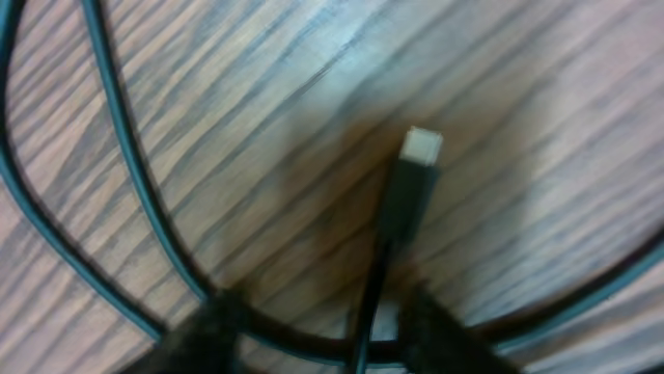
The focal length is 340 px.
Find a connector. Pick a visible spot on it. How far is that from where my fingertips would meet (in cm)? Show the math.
Where the fingertips would meet: pixel (328, 309), depth: about 9.5 cm
Connector: pixel (413, 177), depth: about 8.3 cm
Forward = object depth - fingertip depth = 8.3 - 9.5 = -1.2 cm
Right of the fingertips: about 2.1 cm
Down from the fingertips: about -3.7 cm
Distance = sqrt(forward^2 + right^2 + down^2) = sqrt((-1.2)^2 + 2.1^2 + (-3.7)^2) = 4.4 cm
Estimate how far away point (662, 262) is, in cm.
8.6
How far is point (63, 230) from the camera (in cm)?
10.7
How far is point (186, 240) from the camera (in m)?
0.10
